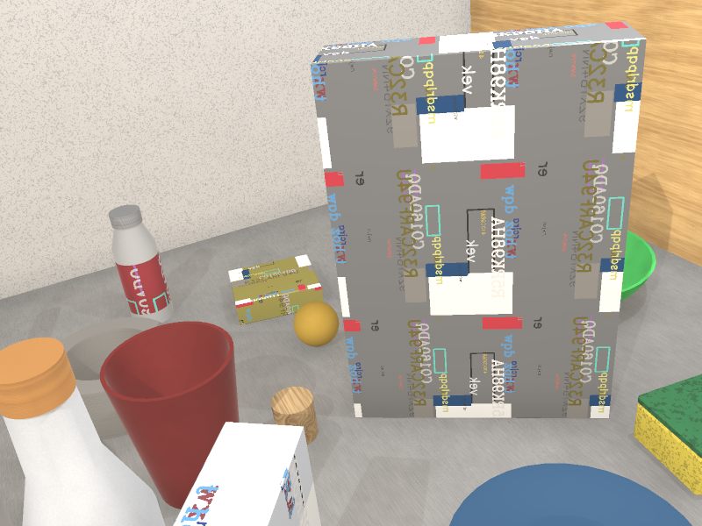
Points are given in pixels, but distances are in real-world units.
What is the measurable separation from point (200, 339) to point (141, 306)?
224 millimetres

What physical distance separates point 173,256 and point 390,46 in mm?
497

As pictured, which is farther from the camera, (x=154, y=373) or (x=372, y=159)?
(x=154, y=373)

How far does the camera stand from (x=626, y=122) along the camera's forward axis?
421mm

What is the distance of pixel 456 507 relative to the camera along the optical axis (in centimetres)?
47.3

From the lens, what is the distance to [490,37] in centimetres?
44.1

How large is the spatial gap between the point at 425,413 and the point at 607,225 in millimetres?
206

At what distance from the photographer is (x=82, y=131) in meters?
0.772

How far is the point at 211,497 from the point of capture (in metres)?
0.286

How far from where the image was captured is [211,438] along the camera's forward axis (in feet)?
1.527

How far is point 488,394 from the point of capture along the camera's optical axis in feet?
1.754

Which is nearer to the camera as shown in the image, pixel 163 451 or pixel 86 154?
pixel 163 451

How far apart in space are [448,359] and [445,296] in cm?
5.6

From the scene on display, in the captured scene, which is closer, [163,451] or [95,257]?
[163,451]

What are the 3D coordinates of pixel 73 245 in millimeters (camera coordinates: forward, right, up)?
(817, -328, 21)

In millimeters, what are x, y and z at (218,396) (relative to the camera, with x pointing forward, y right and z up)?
(456, -87, -88)

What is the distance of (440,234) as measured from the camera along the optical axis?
47.3cm
